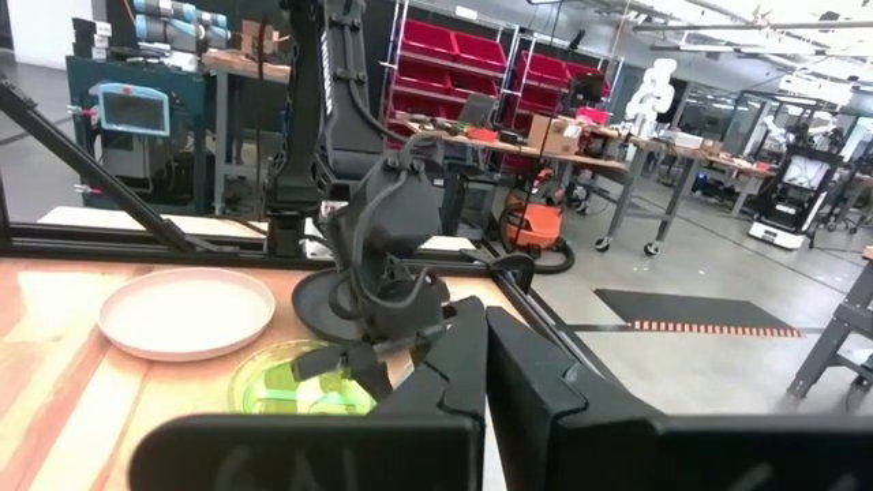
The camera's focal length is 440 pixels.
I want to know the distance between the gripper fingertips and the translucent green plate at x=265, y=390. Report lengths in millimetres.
Looks like 407 mm.
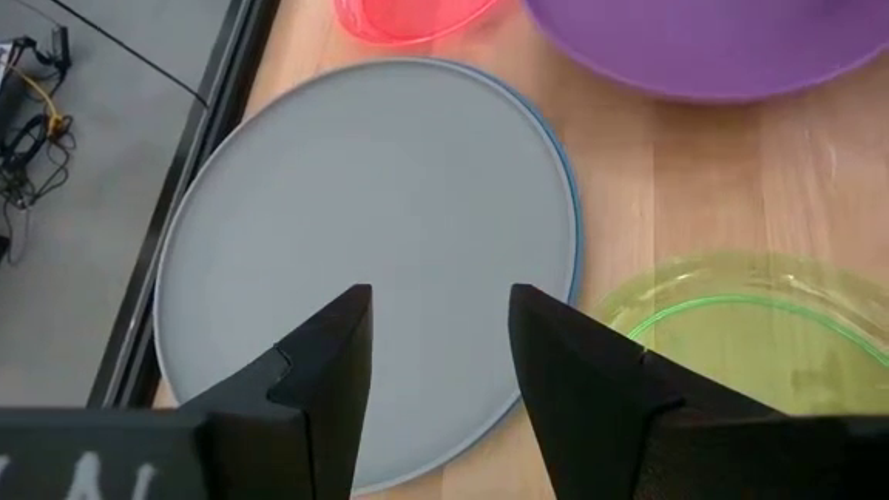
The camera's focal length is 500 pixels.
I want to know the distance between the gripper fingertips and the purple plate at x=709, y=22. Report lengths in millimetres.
Looks like 271 mm.
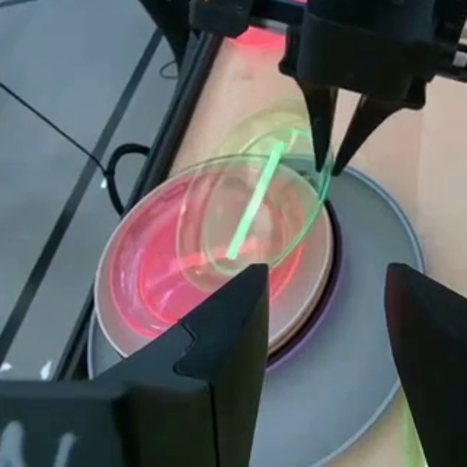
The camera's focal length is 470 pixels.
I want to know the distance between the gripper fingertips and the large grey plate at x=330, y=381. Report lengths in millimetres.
Looks like 225 mm.
